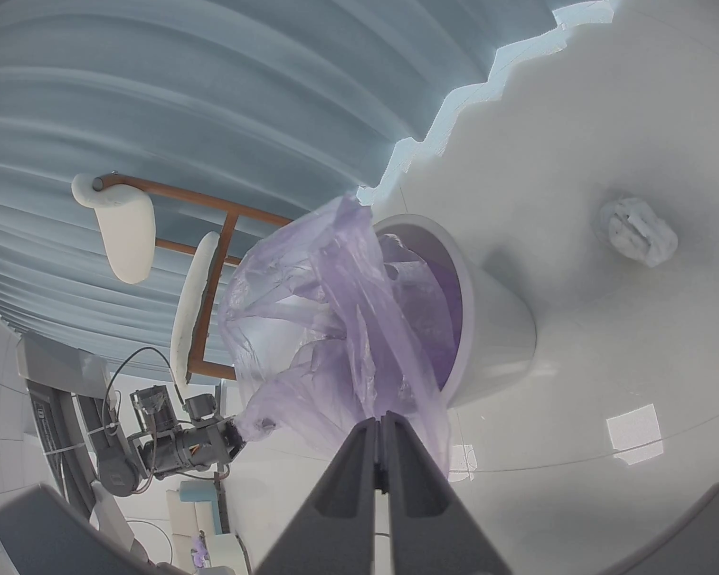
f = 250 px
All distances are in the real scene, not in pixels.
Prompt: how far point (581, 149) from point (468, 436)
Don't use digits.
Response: Fifty-two centimetres.

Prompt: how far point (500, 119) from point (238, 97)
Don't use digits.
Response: Fifty-nine centimetres.

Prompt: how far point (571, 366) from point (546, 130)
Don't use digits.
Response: Forty-one centimetres.

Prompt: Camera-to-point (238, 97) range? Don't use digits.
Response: Forty-six centimetres.

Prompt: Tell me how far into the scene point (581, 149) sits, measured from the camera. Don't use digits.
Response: Twenty-seven centimetres.

